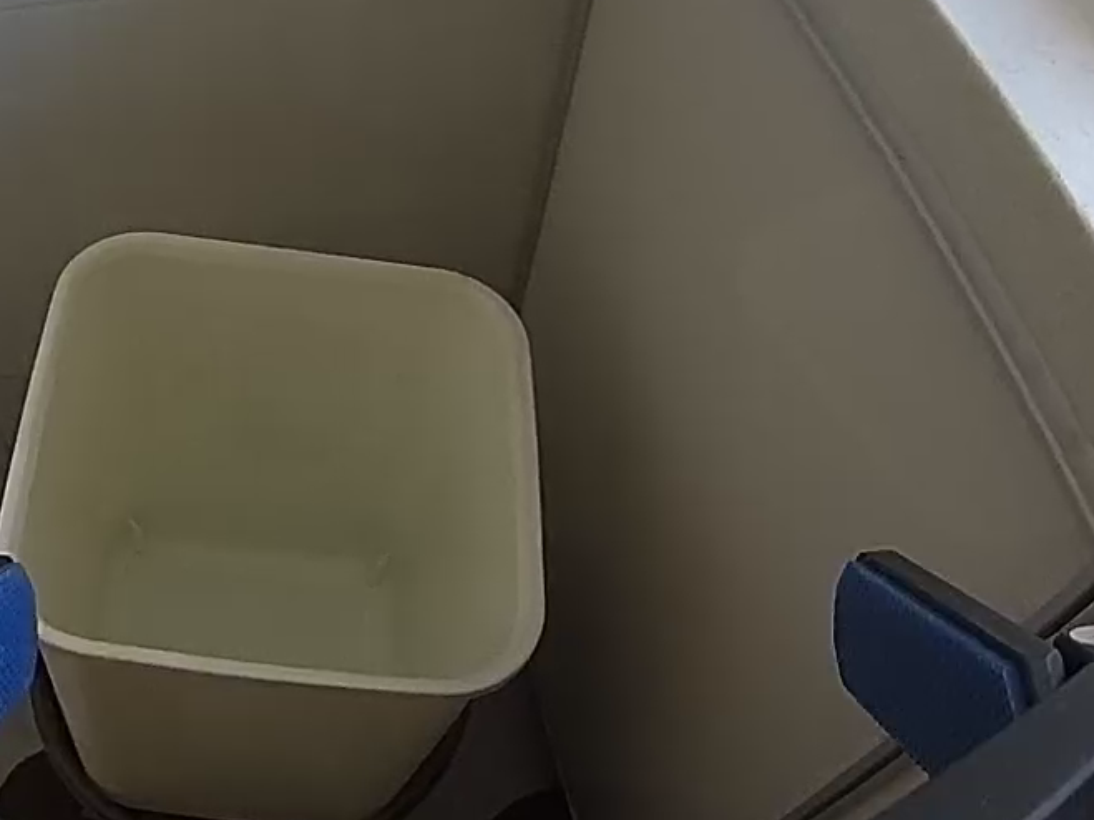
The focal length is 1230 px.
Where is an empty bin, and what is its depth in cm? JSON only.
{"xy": [278, 477], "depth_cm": 66.0}
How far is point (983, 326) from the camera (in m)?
0.313
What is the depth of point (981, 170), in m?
0.279
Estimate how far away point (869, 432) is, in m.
0.387
